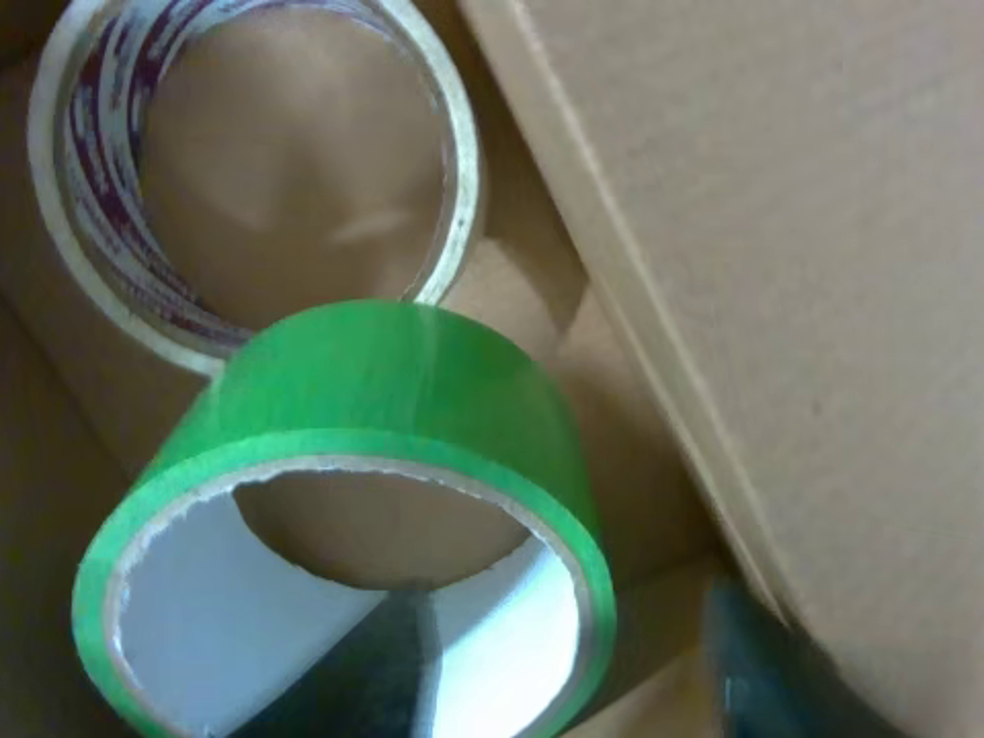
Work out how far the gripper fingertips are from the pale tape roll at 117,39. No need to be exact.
Approx. 0.15 m.
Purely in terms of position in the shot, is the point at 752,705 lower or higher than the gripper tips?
Lower.
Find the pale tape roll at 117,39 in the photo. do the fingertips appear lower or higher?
Lower.
